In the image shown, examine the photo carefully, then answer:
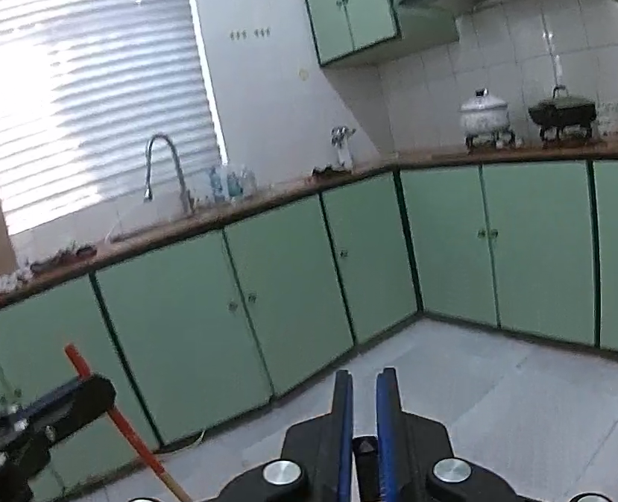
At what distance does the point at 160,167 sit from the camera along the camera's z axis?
2026 millimetres

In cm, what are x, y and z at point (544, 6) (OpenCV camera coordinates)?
(103.9, -114.1, 167.8)

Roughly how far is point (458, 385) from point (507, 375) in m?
0.19

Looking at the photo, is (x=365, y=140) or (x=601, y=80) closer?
(x=601, y=80)

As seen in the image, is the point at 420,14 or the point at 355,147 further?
the point at 355,147

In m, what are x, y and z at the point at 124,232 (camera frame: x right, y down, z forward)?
(-0.838, -0.087, 1.955)

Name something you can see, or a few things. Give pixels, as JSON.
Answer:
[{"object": "red chopstick", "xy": [136, 439]}]

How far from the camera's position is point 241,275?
5.425ft

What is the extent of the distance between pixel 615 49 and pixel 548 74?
1.209ft

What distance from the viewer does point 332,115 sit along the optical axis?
2518 mm

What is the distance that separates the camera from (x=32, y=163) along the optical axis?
170.9 centimetres

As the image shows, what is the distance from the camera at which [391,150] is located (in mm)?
2769

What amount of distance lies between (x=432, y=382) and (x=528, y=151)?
0.94 meters

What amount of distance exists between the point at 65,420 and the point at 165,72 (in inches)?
84.18

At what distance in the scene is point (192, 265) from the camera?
156.3 cm

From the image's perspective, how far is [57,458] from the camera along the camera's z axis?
4.373 feet

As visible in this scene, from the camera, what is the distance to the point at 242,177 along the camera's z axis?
2.19 metres
